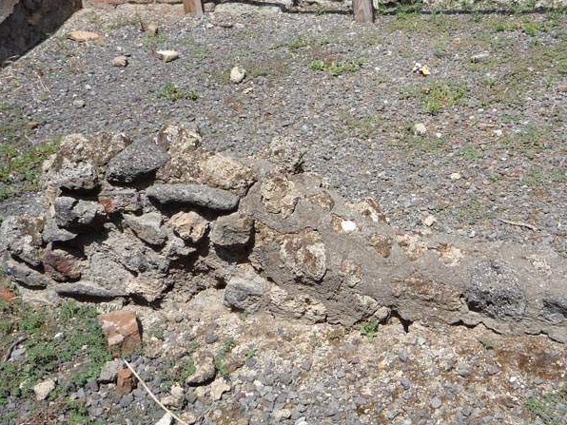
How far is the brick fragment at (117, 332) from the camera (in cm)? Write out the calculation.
Edge pixels: (115, 310), (130, 354)
True size ≈ 12.7 cm
Size in pixels = √((130 - 115)² + (354 - 310)²) = 46 px
Focal length ≈ 840 px
Depth = focal length × true size / size in pixels = 840 × 12.7 / 46 = 231.9 cm
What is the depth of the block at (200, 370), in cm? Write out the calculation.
Edge pixels: (200, 351), (200, 386)
True size ≈ 9.0 cm
Size in pixels = 386 - 351 = 35 px
Depth = focal length × true size / size in pixels = 840 × 9.0 / 35 = 216.0 cm
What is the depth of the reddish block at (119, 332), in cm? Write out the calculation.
Edge pixels: (115, 310), (129, 354)
True size ≈ 12.6 cm
Size in pixels = √((129 - 115)² + (354 - 310)²) = 46 px
Depth = focal length × true size / size in pixels = 840 × 12.6 / 46 = 230.1 cm
